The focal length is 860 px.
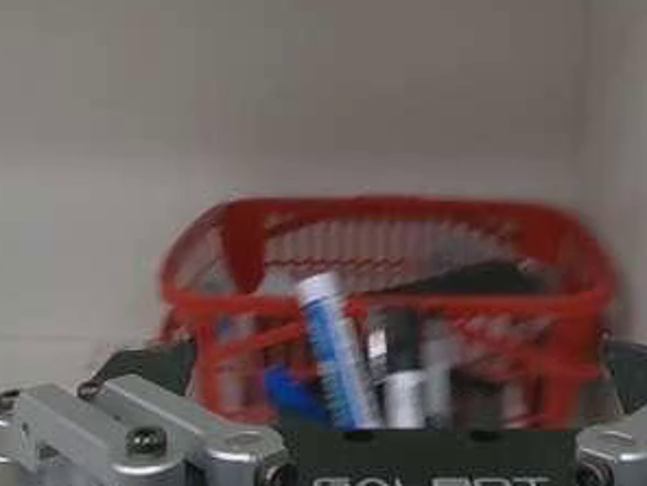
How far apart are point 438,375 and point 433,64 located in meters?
0.256

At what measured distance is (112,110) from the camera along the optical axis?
59.6 cm

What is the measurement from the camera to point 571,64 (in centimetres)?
55.7

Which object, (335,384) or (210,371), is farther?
(210,371)

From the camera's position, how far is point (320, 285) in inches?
14.97

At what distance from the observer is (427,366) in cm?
38.3

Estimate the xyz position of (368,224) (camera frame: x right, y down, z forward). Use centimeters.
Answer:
(3.2, -1.4, 59.8)

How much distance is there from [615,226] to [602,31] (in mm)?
121

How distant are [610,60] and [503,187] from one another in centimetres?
13.2

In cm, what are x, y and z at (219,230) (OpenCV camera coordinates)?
(-6.8, -0.9, 57.5)

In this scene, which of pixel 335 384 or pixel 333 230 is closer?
pixel 335 384

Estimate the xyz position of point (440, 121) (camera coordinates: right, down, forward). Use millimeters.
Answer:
(80, -83, 577)

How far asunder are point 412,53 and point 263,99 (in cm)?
10.6

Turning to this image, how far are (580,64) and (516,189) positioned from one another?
0.095 metres

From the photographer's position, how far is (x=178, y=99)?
0.588 m

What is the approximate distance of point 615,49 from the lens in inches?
18.56

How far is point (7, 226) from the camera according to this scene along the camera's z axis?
634 millimetres

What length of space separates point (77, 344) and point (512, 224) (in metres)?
0.329

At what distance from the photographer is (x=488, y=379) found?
1.246ft

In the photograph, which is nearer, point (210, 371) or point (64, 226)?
point (210, 371)

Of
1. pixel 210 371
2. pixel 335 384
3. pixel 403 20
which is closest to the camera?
pixel 335 384

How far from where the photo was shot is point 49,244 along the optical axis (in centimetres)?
63.6

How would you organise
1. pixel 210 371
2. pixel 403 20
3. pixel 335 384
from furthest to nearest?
pixel 403 20, pixel 210 371, pixel 335 384
